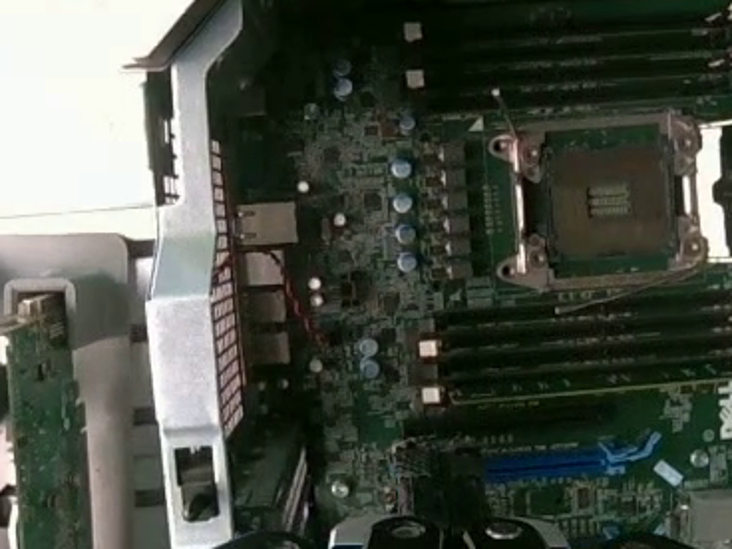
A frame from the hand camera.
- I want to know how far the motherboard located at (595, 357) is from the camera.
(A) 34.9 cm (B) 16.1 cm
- (A)
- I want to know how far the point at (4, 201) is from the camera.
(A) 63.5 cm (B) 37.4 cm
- (B)
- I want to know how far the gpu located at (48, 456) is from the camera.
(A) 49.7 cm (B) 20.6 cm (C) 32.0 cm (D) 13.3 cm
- (C)
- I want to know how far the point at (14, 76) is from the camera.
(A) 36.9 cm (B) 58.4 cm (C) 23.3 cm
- (A)
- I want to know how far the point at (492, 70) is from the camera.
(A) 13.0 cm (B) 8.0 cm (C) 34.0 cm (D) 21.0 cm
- (C)
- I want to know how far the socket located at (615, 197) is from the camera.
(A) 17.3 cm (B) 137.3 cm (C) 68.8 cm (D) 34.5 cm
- (D)
